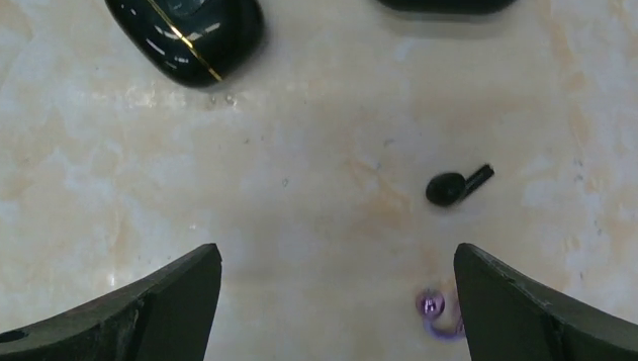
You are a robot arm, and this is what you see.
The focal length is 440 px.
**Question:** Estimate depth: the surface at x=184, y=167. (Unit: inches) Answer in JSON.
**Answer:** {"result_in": 7.2}

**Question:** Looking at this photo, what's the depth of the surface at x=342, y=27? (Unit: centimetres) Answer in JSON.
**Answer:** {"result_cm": 17.7}

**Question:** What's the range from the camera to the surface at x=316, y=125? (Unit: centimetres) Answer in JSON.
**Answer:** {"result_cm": 18.1}

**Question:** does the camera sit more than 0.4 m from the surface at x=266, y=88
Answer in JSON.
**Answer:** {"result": false}

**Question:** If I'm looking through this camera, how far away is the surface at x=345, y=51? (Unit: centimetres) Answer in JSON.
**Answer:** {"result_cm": 17.8}

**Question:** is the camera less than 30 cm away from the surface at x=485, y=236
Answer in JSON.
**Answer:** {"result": true}

